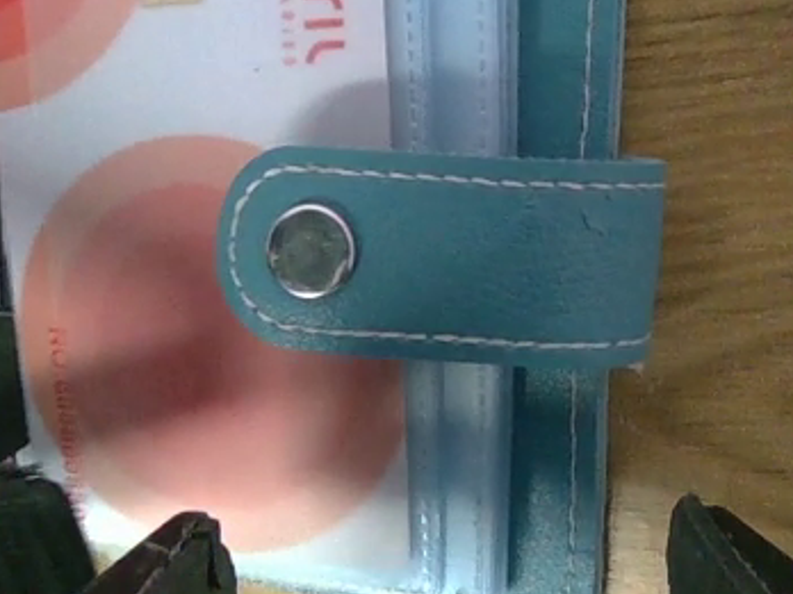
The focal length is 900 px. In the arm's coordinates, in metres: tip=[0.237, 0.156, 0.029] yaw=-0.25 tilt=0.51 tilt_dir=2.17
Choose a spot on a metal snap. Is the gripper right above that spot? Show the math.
Metal snap: pixel (311, 240)
Spot straight below the gripper: (482, 527)
Gap right in the picture ≈ -0.013 m
Gap up in the picture ≈ 0.035 m
Picture right, in the arm's axes = (cos(yaw), sin(yaw)) = (cos(-0.25), sin(-0.25)) = (0.969, -0.247)
Picture up, in the arm's axes = (-sin(yaw), cos(yaw)) = (0.247, 0.969)
Move = gap right × picture right + gap up × picture up = -0.013 × (0.969, -0.247) + 0.035 × (0.247, 0.969) = (-0.004, 0.037) m
Goal = tip + move = (0.237, 0.156) + (-0.004, 0.037) = (0.233, 0.193) m
Length of the move = √((-0.004)² + 0.037²) = 0.037 m
Lined up (within 0.02 m)? 0.037 ≥ 0.02, so no
